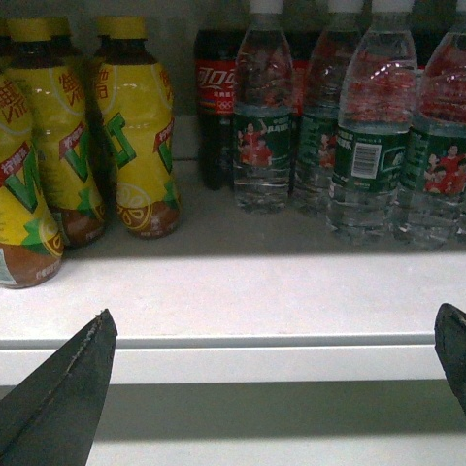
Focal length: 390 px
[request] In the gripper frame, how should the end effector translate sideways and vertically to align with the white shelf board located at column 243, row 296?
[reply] Left by 0.003 m and down by 0.140 m.
